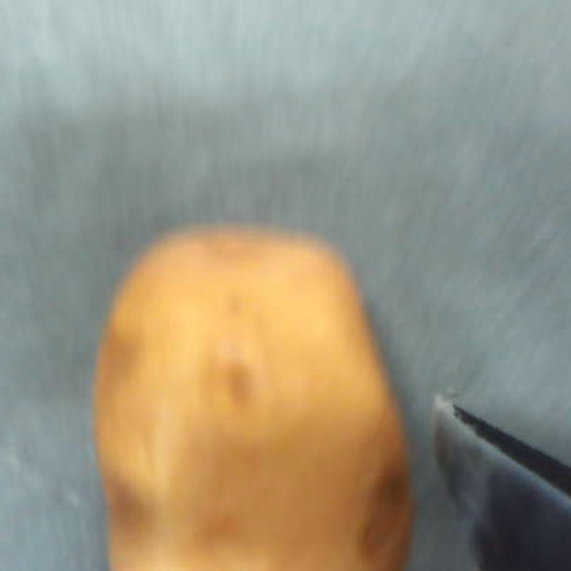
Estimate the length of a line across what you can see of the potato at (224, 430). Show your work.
Real span ≈ 6.1 cm
Edge pixels: (95, 430), (403, 430)
Span in the image = 403 − 95 = 308 px
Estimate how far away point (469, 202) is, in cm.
17.9
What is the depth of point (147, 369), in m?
0.117
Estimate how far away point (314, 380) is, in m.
0.116
